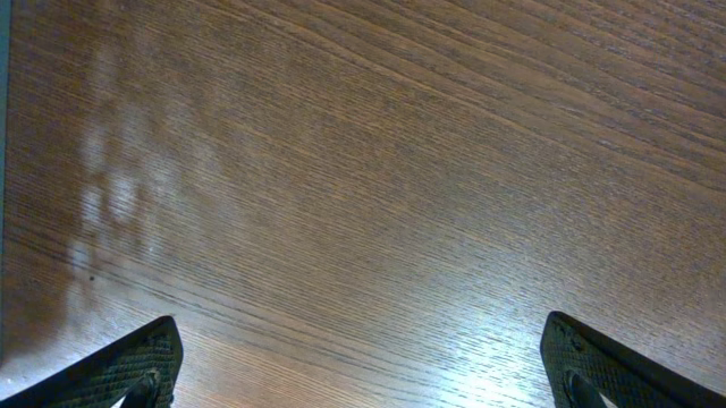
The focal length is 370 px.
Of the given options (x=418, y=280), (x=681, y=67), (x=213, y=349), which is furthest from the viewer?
(x=213, y=349)

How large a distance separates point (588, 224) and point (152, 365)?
0.17m

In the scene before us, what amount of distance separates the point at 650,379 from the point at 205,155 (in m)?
0.18

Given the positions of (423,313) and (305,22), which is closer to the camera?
(305,22)

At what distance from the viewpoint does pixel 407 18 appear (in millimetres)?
149

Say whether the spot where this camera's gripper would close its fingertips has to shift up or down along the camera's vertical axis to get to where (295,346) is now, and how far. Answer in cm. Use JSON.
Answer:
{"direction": "down", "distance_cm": 5.0}

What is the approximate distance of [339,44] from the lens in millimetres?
156

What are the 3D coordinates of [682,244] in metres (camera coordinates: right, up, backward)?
(0.143, -0.018, -0.164)

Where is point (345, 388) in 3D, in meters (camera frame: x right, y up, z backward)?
(-0.012, -0.111, -0.222)

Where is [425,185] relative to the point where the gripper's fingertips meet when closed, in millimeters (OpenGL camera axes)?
(30, 43, -77)

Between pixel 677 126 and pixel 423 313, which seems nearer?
pixel 677 126

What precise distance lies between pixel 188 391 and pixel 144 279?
3.39 inches

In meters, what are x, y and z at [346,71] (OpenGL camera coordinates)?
(-0.008, 0.058, -0.160)

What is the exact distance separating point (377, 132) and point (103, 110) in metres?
0.14

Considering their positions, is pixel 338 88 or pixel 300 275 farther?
pixel 300 275

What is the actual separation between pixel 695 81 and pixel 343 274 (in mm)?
173

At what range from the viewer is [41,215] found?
21.0 centimetres

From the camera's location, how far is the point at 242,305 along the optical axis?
8.32 inches

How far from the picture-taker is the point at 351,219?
18.3 centimetres

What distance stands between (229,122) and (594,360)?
0.17 m

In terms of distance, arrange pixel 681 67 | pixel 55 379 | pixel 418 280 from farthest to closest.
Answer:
pixel 418 280
pixel 681 67
pixel 55 379

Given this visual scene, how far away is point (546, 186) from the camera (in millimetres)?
164

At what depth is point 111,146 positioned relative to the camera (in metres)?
0.19

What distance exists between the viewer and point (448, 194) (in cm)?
17.2

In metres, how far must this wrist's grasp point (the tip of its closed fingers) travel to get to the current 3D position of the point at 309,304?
0.12

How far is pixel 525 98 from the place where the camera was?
0.15 metres

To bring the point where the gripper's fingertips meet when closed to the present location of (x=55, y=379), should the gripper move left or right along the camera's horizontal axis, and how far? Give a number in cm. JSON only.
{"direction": "left", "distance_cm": 5.2}
